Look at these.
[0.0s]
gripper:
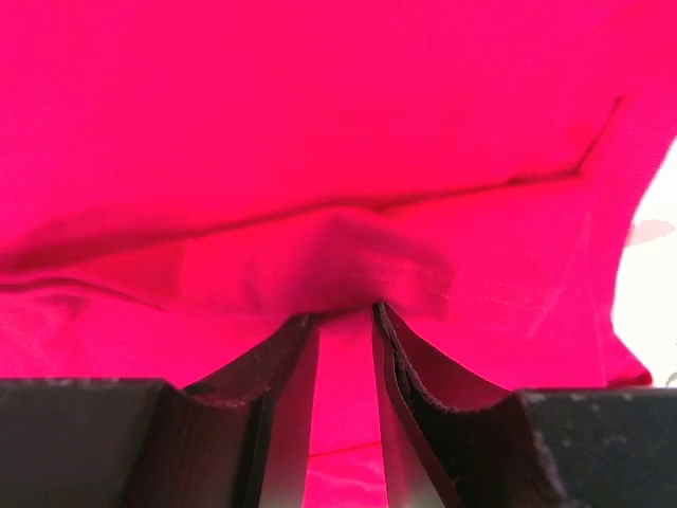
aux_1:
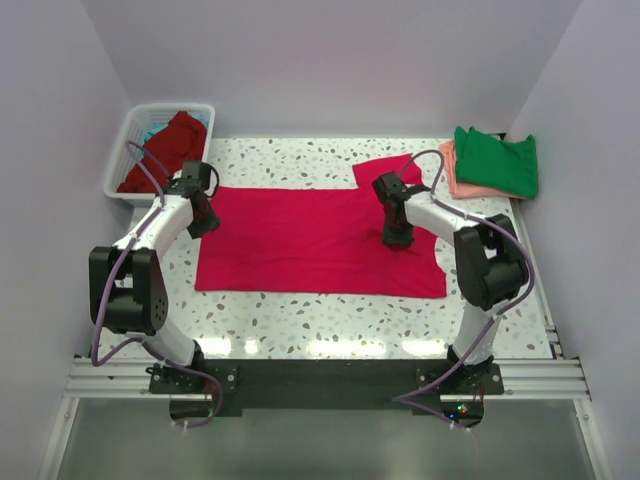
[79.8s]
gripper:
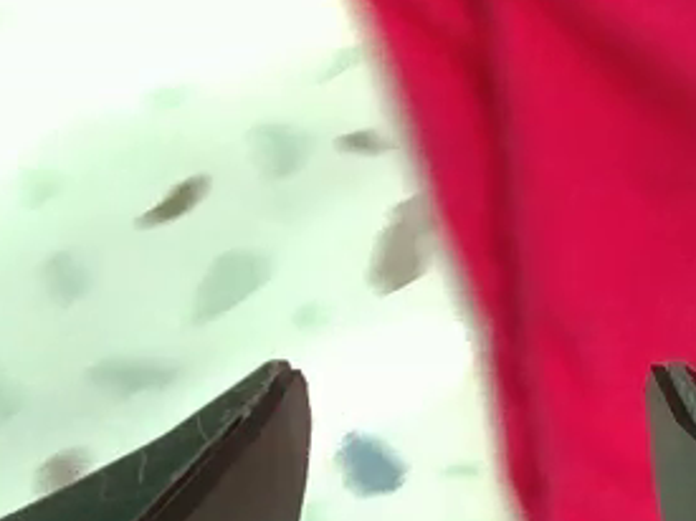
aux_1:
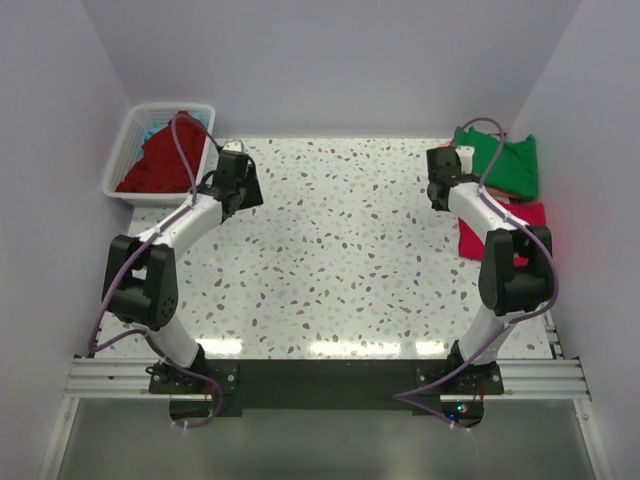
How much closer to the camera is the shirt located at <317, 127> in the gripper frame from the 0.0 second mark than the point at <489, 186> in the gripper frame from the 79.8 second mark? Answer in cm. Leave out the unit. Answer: 12.4
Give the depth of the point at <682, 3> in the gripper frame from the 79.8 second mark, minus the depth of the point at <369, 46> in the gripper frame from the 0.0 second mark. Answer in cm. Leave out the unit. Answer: 12.3
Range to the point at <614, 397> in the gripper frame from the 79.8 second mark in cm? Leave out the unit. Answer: 24.3
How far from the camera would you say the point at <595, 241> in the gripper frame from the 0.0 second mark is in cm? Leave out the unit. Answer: 14.7
